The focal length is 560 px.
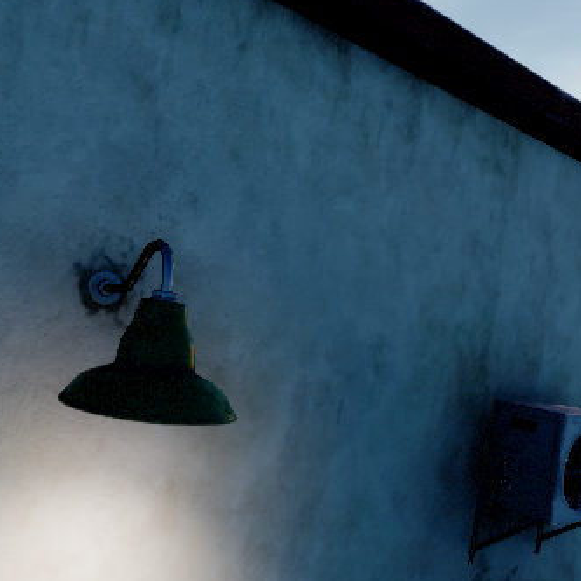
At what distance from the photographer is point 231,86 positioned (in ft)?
6.98

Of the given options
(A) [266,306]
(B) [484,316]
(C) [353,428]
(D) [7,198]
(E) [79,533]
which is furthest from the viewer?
(B) [484,316]

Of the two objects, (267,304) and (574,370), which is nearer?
(267,304)

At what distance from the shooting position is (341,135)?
2456 mm

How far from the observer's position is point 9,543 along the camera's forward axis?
65.8 inches

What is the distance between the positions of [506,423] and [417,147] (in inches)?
59.1

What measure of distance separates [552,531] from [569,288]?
147 cm

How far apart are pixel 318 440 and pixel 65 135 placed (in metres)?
1.58

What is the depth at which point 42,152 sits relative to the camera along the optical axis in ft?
5.66

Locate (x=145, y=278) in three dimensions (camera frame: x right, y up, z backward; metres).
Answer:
(-0.52, 0.04, -1.94)

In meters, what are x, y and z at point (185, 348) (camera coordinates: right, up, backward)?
(-0.27, -0.15, -1.38)

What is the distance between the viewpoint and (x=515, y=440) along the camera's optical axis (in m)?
2.97

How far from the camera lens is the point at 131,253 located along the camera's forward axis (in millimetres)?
1904

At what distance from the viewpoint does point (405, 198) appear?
2704mm

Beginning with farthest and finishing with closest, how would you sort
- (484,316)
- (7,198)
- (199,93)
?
(484,316), (199,93), (7,198)

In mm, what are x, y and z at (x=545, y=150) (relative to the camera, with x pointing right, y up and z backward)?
(1416, 776, -3361)

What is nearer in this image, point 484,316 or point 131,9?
point 131,9

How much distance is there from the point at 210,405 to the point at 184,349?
161 mm

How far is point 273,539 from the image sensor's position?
90.4 inches

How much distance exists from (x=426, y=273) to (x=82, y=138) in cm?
172

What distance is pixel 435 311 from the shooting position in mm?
2855

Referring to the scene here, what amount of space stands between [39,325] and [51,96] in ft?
2.37

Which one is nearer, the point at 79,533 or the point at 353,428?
the point at 79,533
